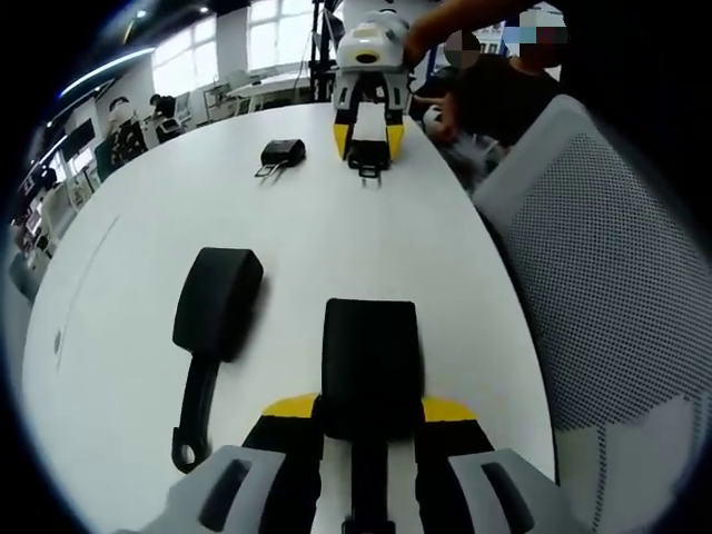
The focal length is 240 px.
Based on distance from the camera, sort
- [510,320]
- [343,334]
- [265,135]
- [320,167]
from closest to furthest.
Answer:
[343,334], [510,320], [320,167], [265,135]

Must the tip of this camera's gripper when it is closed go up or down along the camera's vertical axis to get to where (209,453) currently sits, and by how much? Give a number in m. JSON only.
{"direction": "down", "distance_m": 0.048}

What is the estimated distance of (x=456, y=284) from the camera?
6.81 inches

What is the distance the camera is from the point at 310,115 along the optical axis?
411mm

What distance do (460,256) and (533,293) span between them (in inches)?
3.23

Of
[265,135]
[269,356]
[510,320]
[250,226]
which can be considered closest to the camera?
[269,356]

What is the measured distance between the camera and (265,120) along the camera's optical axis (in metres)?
0.405

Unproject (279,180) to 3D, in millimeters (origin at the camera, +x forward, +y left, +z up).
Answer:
(244, 101, 120)

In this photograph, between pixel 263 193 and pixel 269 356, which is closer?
pixel 269 356

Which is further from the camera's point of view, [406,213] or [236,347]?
[406,213]

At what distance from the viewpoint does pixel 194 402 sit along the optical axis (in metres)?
0.104

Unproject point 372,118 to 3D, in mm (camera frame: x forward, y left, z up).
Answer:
(397, -12, 339)

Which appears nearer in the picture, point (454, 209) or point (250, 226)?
point (250, 226)

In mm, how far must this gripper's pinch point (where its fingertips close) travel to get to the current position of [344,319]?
43

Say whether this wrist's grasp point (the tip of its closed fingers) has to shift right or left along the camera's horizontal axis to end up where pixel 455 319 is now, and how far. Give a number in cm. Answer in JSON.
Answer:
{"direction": "right", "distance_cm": 6.0}

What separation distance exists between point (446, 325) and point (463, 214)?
0.431ft

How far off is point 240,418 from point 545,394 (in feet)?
0.692

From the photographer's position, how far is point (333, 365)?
0.104 metres

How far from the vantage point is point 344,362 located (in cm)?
10.4

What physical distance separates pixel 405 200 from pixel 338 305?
155mm

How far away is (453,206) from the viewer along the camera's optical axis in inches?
9.07

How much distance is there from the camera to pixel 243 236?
0.192m

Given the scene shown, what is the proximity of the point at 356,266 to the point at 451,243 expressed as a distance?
8.8 cm

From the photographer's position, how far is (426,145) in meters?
0.325

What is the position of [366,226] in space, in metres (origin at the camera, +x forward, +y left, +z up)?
(0.203, 0.000, 0.050)

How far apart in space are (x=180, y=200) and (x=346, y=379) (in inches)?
12.38

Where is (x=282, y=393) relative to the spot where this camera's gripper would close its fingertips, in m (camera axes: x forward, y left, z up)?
(0.007, 0.054, -0.007)
